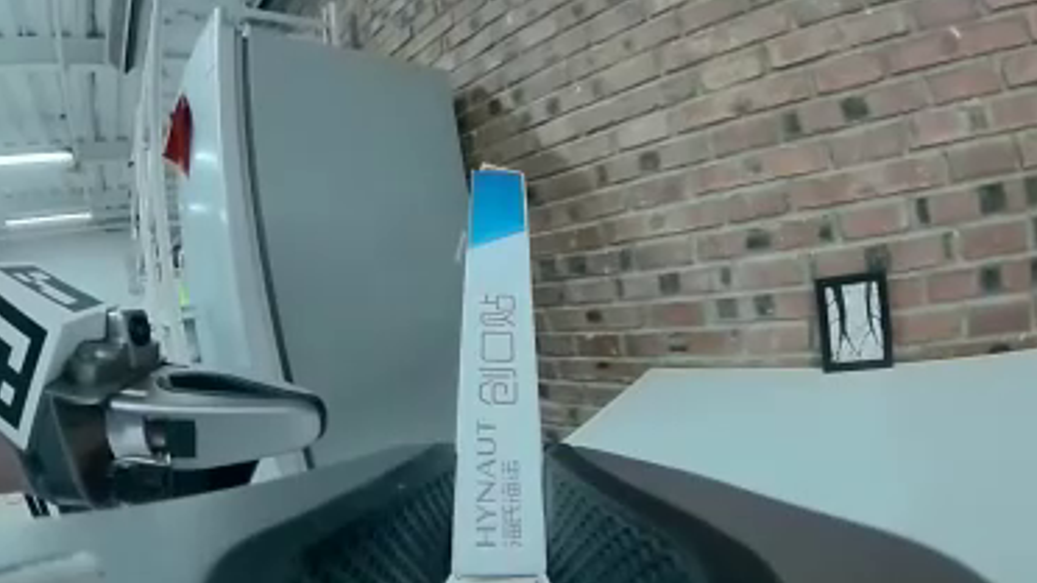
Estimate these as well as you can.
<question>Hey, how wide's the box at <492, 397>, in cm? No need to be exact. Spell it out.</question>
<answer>two centimetres</answer>
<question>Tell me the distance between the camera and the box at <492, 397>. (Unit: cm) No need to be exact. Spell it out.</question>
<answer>eleven centimetres</answer>
